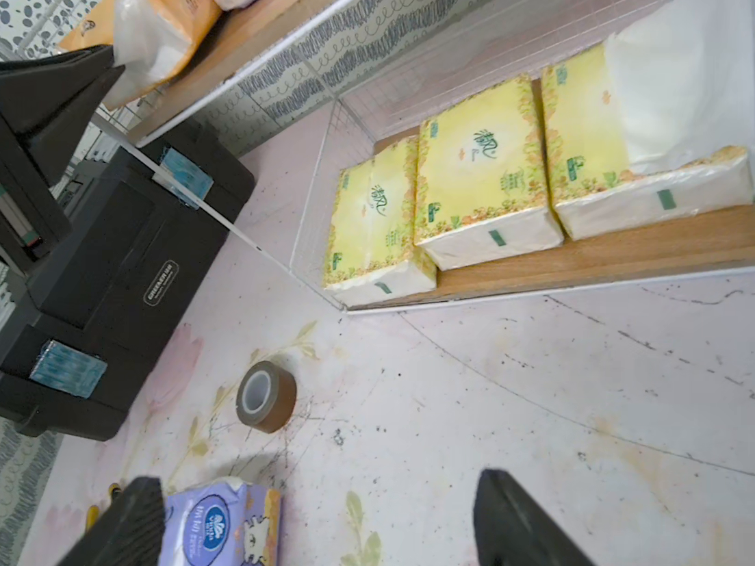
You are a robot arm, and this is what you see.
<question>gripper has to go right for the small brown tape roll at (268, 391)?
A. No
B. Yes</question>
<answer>A</answer>
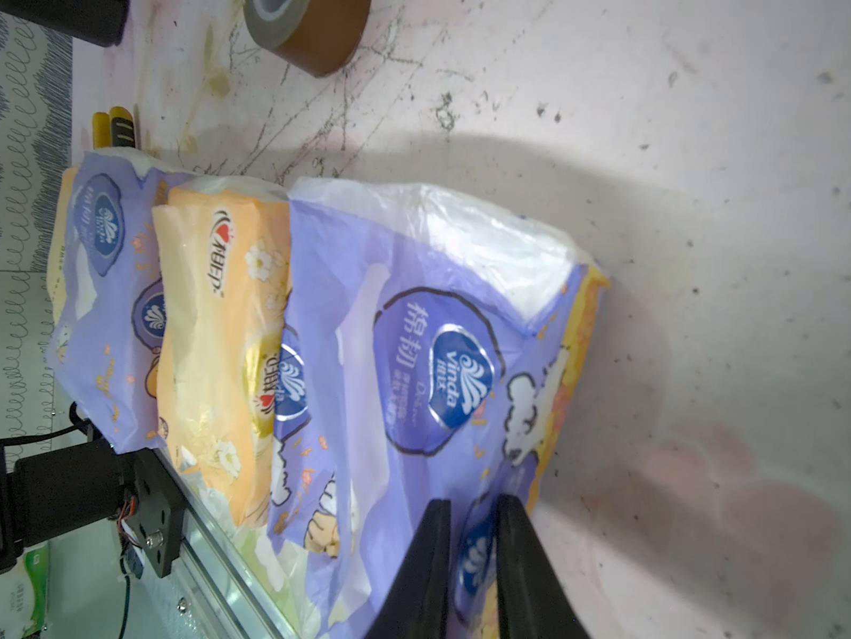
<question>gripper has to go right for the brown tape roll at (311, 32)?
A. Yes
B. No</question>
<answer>B</answer>
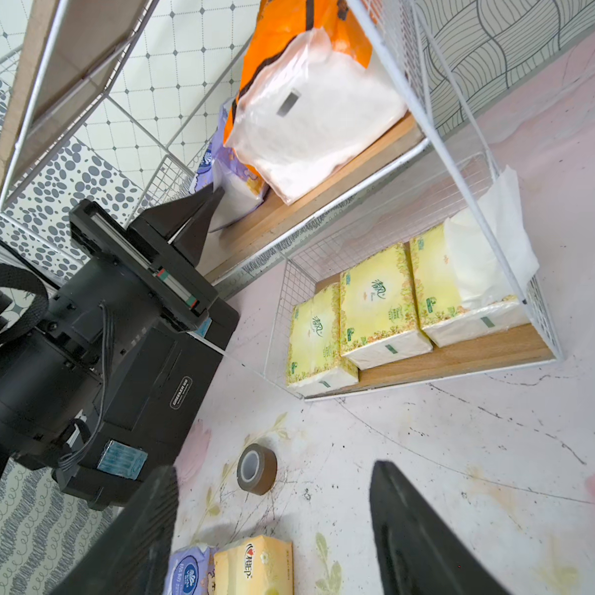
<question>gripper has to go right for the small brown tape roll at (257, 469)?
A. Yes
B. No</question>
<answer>B</answer>
